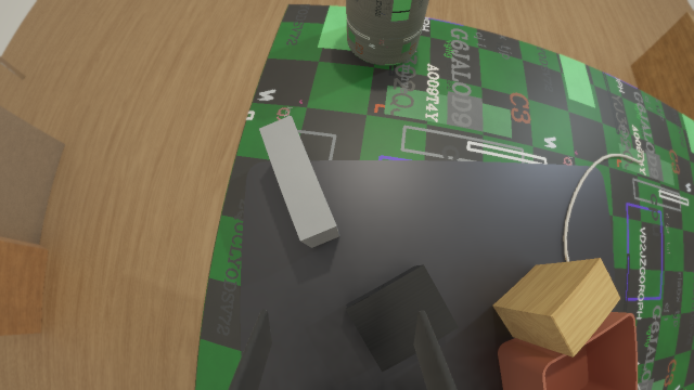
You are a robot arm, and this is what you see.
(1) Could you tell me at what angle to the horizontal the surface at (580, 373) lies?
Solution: 0°
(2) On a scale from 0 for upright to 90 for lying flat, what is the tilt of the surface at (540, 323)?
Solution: 0°
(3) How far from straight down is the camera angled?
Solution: 14°
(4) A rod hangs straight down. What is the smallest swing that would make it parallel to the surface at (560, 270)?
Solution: 0°
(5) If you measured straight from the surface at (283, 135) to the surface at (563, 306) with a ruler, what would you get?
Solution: 214 millimetres
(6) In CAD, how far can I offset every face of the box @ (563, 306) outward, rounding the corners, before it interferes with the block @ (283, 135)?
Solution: 142 millimetres
